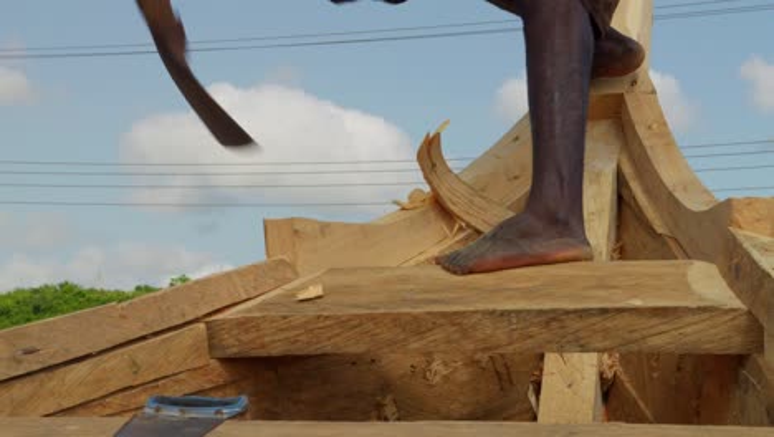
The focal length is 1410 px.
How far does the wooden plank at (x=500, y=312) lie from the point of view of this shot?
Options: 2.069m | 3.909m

2.069m

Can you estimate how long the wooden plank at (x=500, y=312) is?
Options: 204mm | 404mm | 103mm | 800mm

800mm

